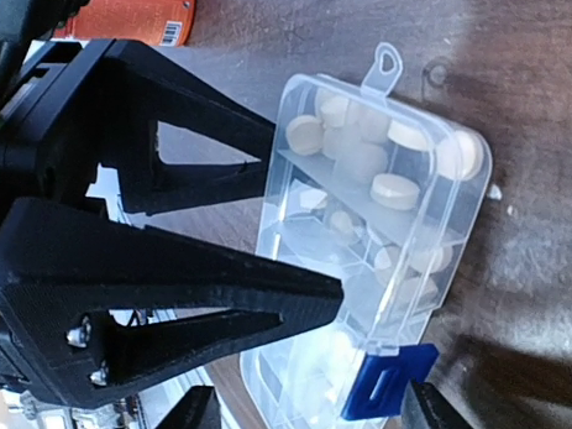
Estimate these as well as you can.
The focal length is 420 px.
<question>How far away does the surface at (51,266) sit from the point where this was shot? Tell me briefly.</question>
<answer>Looks like 6.5cm.</answer>
<question>depth from camera for the surface at (451,356)
Tell me briefly.</question>
<answer>9.9cm.</answer>
<question>I'm trying to tell which is farther from the camera, the surface at (546,229) or the surface at (77,134). Tell me briefly.</question>
<answer>The surface at (77,134).</answer>
<question>Say the depth of the surface at (298,327). Tell me briefly.</question>
<answer>10.3cm, roughly.</answer>
<question>Could you figure out which of the surface at (455,359) and the surface at (200,41) is farther away? Tell me briefly.</question>
<answer>The surface at (200,41), I'd say.</answer>
<question>What is the direct line distance between the surface at (298,327) and the surface at (200,41)? Tell me briefly.</question>
<answer>About 22.4cm, straight-line.</answer>
<question>Taking depth into account, what's the distance between the surface at (455,359) and the surface at (77,134)? Tell me briefly.</question>
<answer>I'd say 11.7cm.</answer>
